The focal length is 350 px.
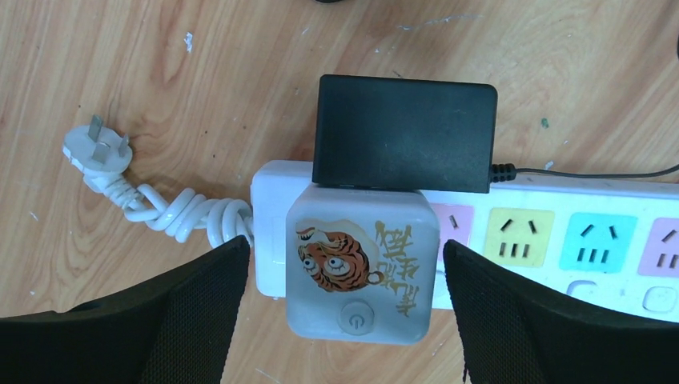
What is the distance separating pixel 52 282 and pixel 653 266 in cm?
38.8

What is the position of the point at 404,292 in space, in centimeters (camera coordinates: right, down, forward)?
(2.2, 3.6, 12.7)

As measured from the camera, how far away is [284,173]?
0.183 m

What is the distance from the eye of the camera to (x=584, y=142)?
0.646 feet

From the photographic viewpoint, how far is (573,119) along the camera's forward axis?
0.634 feet

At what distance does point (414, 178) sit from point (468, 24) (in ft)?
0.332

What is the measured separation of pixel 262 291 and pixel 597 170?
0.692 feet

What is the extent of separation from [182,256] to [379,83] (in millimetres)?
183

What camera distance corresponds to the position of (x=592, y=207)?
0.177 metres

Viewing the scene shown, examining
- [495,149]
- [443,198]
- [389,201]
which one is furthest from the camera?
[495,149]

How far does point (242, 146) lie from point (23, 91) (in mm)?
137

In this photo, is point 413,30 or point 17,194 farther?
point 17,194

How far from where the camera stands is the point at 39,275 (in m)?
0.249

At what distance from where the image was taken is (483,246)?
188mm

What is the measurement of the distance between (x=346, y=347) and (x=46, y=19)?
0.278 meters

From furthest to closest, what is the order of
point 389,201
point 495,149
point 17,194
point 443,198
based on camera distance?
1. point 17,194
2. point 495,149
3. point 443,198
4. point 389,201

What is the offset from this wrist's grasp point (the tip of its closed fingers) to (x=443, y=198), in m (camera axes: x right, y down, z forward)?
(0.052, -0.017, 0.031)

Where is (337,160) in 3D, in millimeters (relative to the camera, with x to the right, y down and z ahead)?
(-3, -14, 139)

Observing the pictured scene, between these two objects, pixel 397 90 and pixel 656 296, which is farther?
pixel 656 296

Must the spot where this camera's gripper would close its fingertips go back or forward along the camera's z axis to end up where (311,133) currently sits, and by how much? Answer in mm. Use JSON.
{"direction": "forward", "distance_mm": 56}

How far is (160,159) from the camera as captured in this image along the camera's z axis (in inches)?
8.51

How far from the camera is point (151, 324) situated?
72 mm

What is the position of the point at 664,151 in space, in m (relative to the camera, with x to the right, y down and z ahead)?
(0.182, -0.025, 0.195)

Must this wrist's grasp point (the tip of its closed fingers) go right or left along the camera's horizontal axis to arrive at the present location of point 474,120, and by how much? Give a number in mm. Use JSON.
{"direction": "right", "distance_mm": 51}

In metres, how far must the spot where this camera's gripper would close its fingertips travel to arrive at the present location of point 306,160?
0.077

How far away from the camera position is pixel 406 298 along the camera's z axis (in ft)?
0.420

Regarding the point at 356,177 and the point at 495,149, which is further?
the point at 495,149
